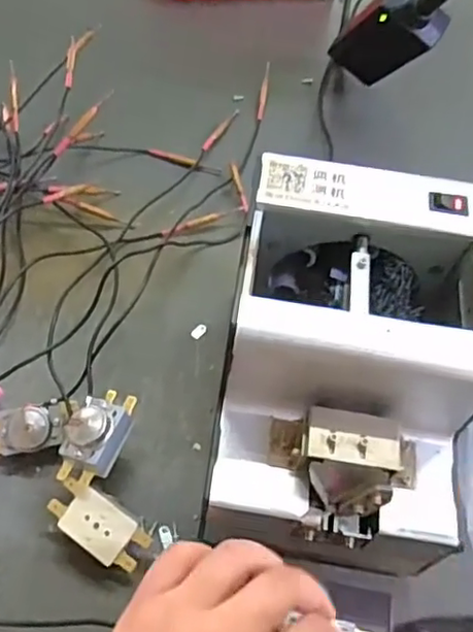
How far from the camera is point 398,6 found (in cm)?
46.8

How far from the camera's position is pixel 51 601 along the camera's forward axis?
0.356m

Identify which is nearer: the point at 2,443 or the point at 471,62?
the point at 2,443

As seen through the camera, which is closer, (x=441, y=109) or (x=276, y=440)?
(x=276, y=440)

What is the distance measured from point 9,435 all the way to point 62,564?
82mm

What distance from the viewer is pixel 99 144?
1.771 ft

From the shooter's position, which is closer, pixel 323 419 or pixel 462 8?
pixel 323 419

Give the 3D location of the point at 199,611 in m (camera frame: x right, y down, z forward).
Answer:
(-0.016, 0.122, 0.269)

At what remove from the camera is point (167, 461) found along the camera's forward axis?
409mm

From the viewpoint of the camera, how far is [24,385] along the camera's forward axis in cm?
43.2

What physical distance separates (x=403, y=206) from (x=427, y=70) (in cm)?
36.0

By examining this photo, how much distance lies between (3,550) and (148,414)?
0.118m

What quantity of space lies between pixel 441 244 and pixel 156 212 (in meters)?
0.243

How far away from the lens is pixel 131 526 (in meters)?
0.358

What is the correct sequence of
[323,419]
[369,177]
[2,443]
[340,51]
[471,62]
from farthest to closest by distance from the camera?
[471,62], [340,51], [2,443], [369,177], [323,419]

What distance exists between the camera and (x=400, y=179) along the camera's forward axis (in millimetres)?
353

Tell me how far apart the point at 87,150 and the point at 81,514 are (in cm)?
31.1

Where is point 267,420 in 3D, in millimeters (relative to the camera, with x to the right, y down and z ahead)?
(16, 55, 341)

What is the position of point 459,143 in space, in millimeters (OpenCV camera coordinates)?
(202, -157, 587)

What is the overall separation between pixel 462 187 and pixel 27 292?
30.2cm

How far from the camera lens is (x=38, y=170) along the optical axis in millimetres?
462

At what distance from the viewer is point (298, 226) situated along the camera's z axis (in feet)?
1.161

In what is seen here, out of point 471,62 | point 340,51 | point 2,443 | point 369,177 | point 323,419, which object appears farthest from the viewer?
point 471,62
